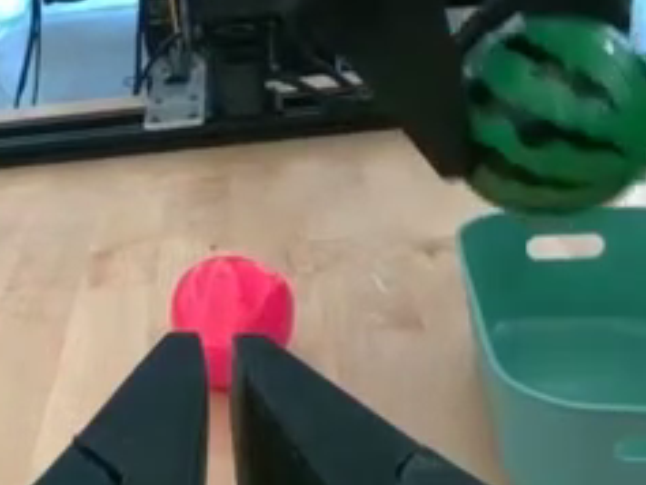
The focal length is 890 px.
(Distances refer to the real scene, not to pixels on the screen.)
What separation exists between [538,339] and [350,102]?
359 mm

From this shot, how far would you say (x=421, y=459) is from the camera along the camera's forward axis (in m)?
0.08

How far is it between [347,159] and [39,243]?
0.810 ft

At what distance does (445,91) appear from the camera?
0.893 ft

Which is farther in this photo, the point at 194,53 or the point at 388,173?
the point at 194,53

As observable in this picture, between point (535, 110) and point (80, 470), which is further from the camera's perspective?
point (535, 110)

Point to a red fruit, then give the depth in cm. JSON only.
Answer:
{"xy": [233, 303], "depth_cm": 41.4}

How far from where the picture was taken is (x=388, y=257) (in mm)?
545

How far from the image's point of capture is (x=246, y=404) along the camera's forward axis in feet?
0.30

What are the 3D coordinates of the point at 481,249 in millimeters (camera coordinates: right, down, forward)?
(72, 3, 447)

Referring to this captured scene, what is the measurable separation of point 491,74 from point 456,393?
0.19 meters

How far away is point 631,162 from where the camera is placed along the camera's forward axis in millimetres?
273

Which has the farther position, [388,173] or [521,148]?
[388,173]

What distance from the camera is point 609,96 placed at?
0.875 ft

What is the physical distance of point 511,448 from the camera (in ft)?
1.14

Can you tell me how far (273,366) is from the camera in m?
0.10

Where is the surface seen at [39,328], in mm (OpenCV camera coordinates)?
(-161, 49, 483)

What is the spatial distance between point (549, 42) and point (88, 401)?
10.53 inches
